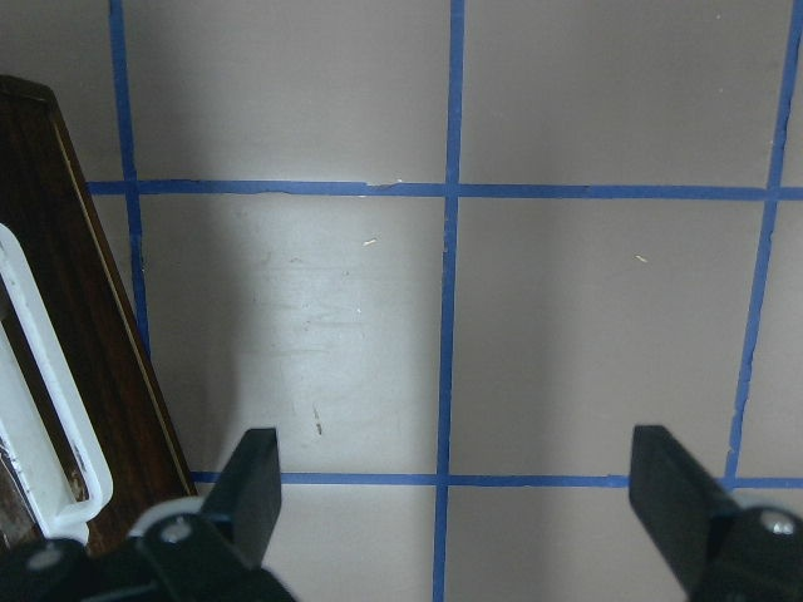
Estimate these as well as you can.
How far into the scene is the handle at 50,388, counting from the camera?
Roughly 29.4 centimeters
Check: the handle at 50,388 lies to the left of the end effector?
Yes
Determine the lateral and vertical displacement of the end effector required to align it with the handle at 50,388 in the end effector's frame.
Left 19.5 centimeters and down 3.4 centimeters
